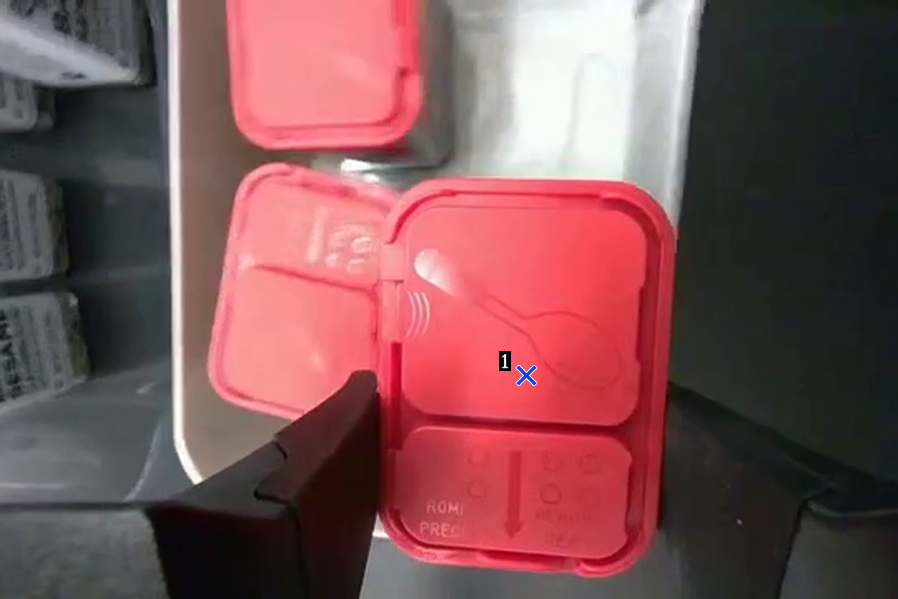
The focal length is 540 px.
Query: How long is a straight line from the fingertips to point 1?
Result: 23 mm
